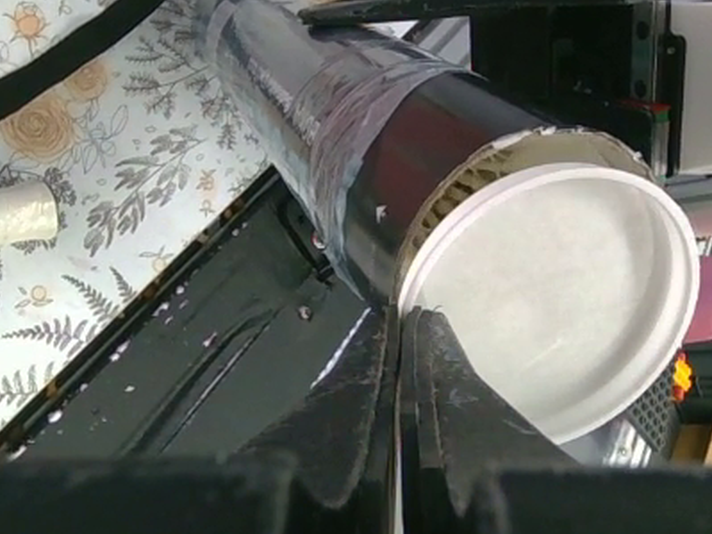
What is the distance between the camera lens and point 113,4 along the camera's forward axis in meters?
0.46

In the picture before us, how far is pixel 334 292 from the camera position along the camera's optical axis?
1.846ft

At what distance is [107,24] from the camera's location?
45.1 cm

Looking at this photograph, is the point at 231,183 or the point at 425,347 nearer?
the point at 425,347

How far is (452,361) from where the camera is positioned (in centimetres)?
10.8

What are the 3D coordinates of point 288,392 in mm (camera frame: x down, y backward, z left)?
(83, -523, 44)

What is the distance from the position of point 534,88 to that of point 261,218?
0.27 m

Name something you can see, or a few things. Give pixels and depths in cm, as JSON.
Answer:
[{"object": "floral tablecloth", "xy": [124, 172], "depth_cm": 45.4}]

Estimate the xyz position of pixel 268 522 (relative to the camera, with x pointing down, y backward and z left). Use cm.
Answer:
(1.1, -3.5, 0.4)

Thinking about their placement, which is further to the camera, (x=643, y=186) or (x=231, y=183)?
(x=231, y=183)

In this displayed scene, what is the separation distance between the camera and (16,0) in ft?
1.36

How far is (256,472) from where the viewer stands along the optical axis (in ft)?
0.11

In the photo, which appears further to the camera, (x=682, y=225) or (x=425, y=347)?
(x=682, y=225)

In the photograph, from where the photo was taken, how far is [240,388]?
1.625 ft

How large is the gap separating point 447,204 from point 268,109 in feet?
0.44

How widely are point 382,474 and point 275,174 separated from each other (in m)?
0.49

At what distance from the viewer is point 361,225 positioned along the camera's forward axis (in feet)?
0.53

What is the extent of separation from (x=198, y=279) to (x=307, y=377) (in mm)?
107
